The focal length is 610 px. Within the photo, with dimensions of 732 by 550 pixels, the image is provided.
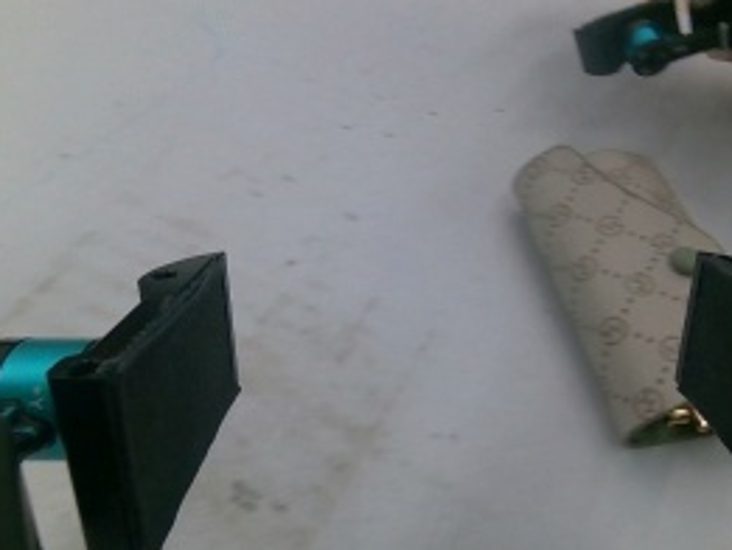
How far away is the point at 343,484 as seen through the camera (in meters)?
0.17

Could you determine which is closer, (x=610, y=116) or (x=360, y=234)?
(x=360, y=234)

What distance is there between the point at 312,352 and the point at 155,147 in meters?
0.12

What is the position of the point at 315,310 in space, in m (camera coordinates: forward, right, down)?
(0.206, -0.017, 0.012)

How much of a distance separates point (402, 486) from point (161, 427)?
0.342ft

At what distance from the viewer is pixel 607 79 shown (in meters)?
0.32

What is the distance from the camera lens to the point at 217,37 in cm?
31.3

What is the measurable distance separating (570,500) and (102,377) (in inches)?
5.58

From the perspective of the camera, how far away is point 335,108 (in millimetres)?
281

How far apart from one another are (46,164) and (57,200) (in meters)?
0.02

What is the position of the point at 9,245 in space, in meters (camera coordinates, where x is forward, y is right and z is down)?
(0.217, -0.123, -0.010)

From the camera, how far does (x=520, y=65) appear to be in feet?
1.04

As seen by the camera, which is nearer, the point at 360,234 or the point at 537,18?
the point at 360,234

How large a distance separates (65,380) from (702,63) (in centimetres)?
37.0

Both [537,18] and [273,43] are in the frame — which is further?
[537,18]

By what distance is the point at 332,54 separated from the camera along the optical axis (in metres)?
0.31

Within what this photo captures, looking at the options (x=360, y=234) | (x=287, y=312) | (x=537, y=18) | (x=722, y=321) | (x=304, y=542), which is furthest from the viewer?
(x=537, y=18)

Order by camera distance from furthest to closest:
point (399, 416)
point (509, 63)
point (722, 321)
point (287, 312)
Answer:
point (509, 63), point (287, 312), point (399, 416), point (722, 321)

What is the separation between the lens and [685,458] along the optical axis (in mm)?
178

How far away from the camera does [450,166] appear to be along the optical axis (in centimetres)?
26.0

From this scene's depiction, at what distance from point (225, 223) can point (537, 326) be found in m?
0.12

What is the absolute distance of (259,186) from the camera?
0.24 m

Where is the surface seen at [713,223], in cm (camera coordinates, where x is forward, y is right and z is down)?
(24.8, 14.7, -2.2)
